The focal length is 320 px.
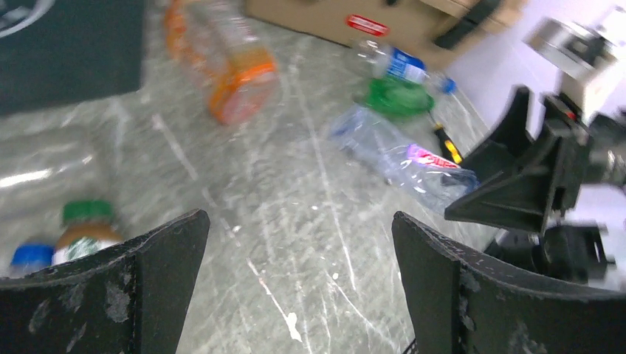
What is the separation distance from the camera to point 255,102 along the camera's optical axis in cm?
40.3

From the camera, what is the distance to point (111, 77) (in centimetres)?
34.6

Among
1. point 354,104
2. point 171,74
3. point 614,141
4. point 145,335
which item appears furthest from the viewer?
point 354,104

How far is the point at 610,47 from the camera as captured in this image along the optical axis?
0.712 feet

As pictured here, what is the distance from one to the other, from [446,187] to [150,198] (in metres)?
0.32

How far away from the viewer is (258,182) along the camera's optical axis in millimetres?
421

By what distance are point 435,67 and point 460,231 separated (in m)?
0.32

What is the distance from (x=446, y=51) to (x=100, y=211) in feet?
1.93

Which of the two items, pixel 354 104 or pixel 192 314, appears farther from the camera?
pixel 354 104

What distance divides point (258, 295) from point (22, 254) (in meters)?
0.22

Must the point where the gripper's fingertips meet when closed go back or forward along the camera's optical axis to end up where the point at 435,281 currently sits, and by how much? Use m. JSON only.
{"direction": "back", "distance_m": 0.052}

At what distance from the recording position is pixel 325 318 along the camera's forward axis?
0.39 meters

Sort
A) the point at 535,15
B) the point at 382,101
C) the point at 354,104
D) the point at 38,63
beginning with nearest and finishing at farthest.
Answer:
the point at 38,63
the point at 382,101
the point at 354,104
the point at 535,15

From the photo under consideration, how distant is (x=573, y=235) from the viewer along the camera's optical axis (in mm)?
437

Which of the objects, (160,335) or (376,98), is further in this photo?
(376,98)

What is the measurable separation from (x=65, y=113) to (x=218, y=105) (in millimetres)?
168

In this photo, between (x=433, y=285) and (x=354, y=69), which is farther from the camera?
(x=354, y=69)

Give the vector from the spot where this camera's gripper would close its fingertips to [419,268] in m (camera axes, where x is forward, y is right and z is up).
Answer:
(-0.038, 0.044, -0.014)

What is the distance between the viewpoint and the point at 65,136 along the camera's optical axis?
29.4cm

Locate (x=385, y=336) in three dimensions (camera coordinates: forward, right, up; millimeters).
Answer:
(414, 96, -206)

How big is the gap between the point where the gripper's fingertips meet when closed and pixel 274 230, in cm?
26.5

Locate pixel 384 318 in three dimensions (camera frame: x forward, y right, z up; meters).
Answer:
(0.423, 0.097, -0.187)

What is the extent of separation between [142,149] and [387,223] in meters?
0.35

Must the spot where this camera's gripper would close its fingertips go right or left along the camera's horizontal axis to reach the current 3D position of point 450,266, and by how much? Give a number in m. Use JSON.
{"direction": "right", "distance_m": 0.044}

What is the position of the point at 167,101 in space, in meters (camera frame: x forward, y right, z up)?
(0.411, -0.188, 0.101)

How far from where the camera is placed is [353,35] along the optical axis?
0.56m

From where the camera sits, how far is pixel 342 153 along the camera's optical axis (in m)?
0.50
